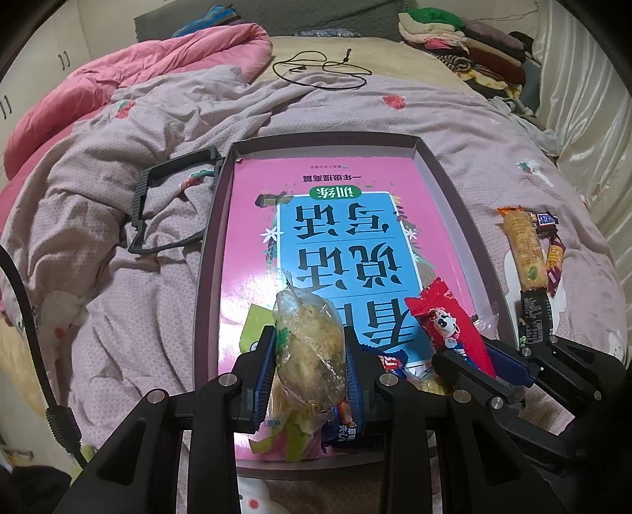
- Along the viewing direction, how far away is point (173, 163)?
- 24.3 cm
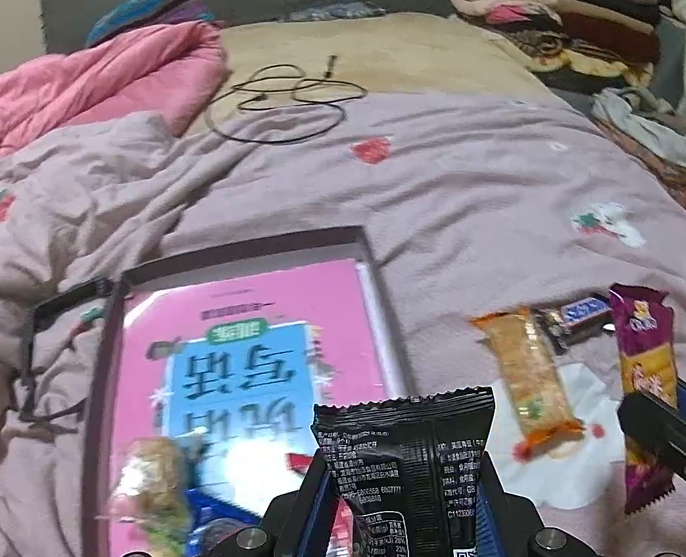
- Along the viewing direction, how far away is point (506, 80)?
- 81.6 cm
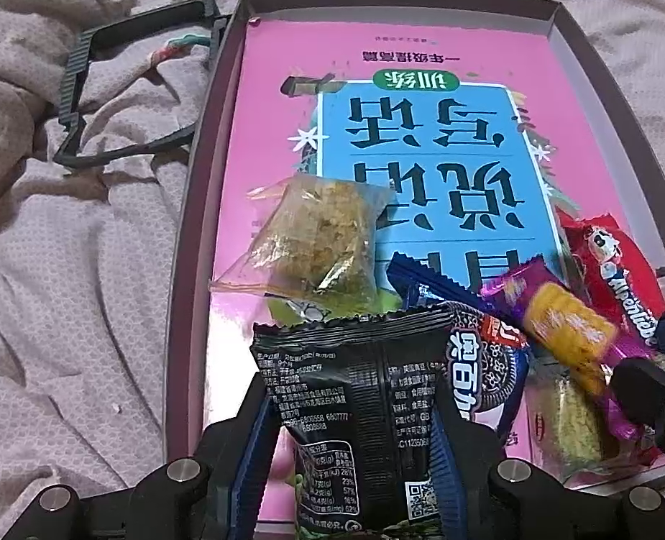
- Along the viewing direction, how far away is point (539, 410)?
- 15.2 cm
